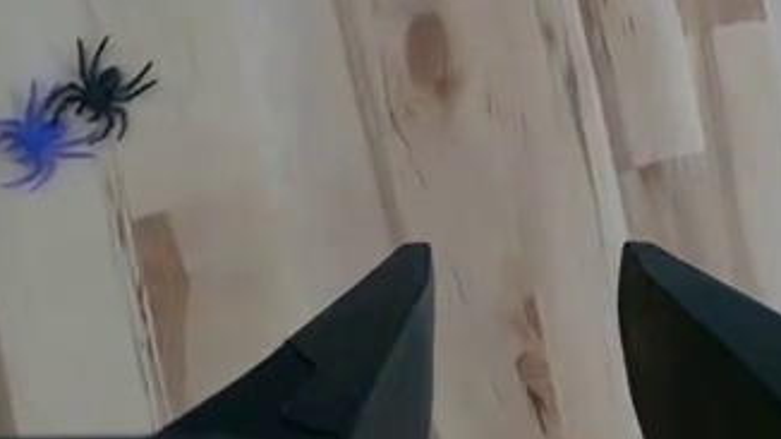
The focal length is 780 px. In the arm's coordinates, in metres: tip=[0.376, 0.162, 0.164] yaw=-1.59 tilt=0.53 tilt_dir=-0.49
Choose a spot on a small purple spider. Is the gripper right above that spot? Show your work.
Small purple spider: pixel (32, 140)
Spot straight below the gripper: (368, 244)
Error right in the picture ~ -0.110 m
Error up in the picture ~ 0.034 m
Picture right, in the arm's axes = (cos(yaw), sin(yaw)) = (cos(-1.59), sin(-1.59)) = (-0.019, -1.000)
Picture up, in the arm's axes = (-sin(yaw), cos(yaw)) = (1.000, -0.019)
Move = error right * picture right + error up * picture up = -0.110 * (-0.019, -1.000) + 0.034 * (1.000, -0.019) = (0.036, 0.109) m
Target = tip + move = (0.376, 0.162) + (0.036, 0.109) = (0.412, 0.271) m
Length of the move = sqrt(0.036**2 + 0.109**2) = 0.115 m
Lined up (within 0.02 m)? 0.115 >= 0.02, so no
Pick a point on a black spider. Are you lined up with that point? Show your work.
Black spider: pixel (101, 92)
Spot straight below the gripper: (368, 244)
Error right in the picture ~ -0.090 m
Error up in the picture ~ 0.050 m
Picture right, in the arm's axes = (cos(yaw), sin(yaw)) = (cos(-1.59), sin(-1.59)) = (-0.019, -1.000)
Picture up, in the arm's axes = (-sin(yaw), cos(yaw)) = (1.000, -0.019)
Move = error right * picture right + error up * picture up = -0.090 * (-0.019, -1.000) + 0.050 * (1.000, -0.019) = (0.052, 0.089) m
Target = tip + move = (0.376, 0.162) + (0.052, 0.089) = (0.428, 0.251) m
Length of the move = sqrt(0.052**2 + 0.089**2) = 0.103 m
Lined up (within 0.02 m)? 0.103 >= 0.02, so no
